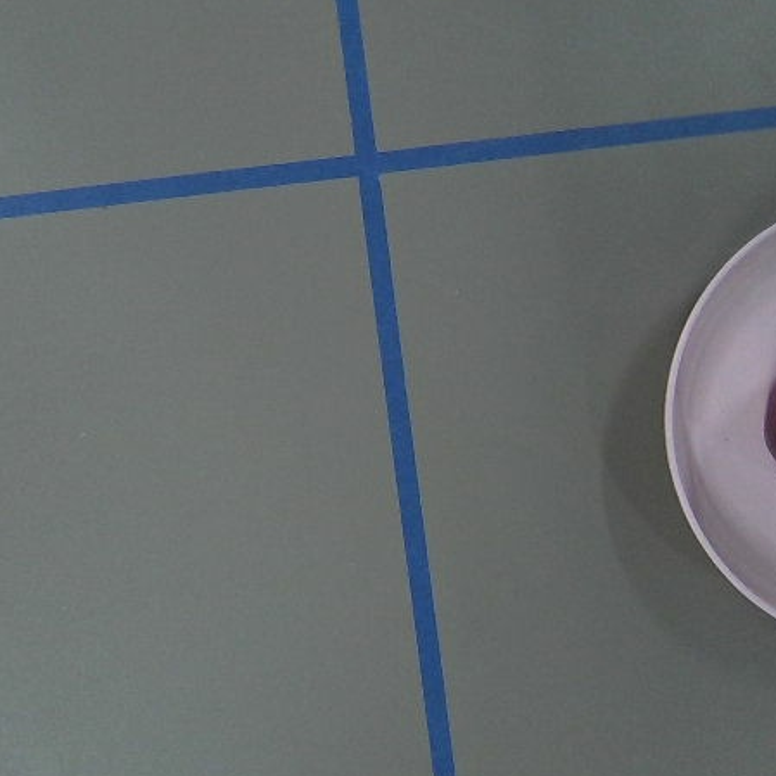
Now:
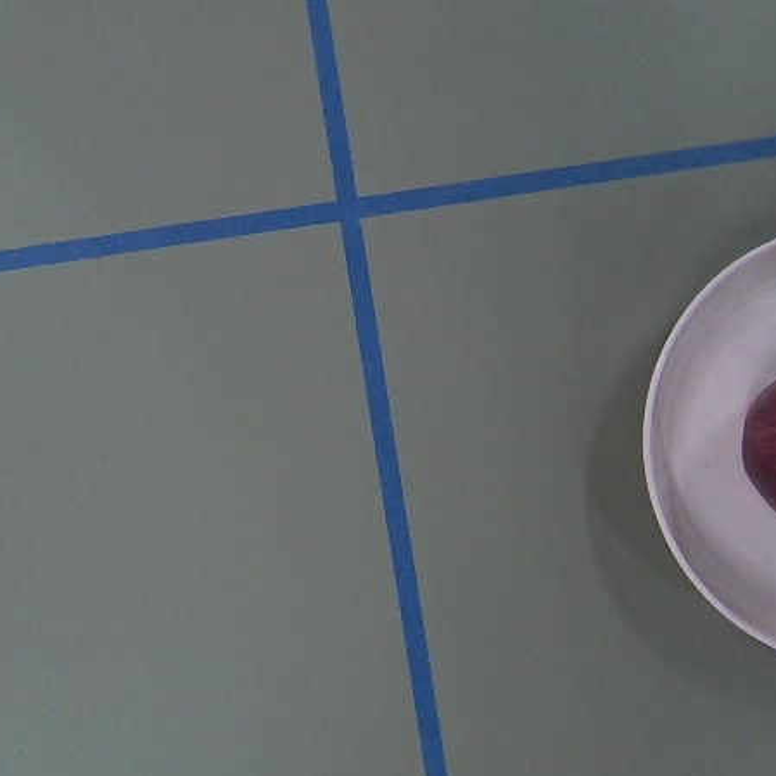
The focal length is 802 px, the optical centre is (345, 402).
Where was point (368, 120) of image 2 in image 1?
[390, 72]
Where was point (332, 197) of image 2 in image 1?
[350, 151]
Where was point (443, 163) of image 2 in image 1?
[466, 119]
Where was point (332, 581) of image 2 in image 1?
[340, 548]
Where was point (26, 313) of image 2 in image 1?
[29, 263]
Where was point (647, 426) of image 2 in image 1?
[670, 395]
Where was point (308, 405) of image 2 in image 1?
[320, 366]
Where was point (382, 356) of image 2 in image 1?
[398, 318]
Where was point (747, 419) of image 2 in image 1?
[772, 392]
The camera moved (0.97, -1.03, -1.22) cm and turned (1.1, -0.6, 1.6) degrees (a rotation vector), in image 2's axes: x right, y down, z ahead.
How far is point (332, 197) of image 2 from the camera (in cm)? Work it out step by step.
In image 1: (350, 151)
Lens distortion: small
Corrected for the turn = (350, 151) rotated by (-1.1, 0.6, -1.6) degrees = (352, 168)
Parallax in y = 168 - 197 = -29 px
Pixels from centre = 168 - 402 = -234 px
Depth = (focal length × move down - pixels from centre × move ahead) / parallax = (802 × (-1.03) - (-234) × (-1.22)) / (-29) = (-826.06 - 285.48) / (-29) = -1111.54 / (-29) = 38.3 cm
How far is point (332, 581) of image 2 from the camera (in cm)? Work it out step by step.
In image 1: (340, 548)
Lens distortion: small
Corrected for the turn = (340, 548) rotated by (-1.1, 0.6, -1.6) degrees = (353, 564)
Parallax in x = 353 - 332 = 21 px
Pixels from centre = 353 - 345 = 8 px
Depth = (focal length × move right - pixels from centre × move ahead) / parallax = (802 × 0.97 - 8 × (-1.22)) / 21 = (777.94 - (-9.76)) / 21 = 787.7 / 21 = 37.5 cm
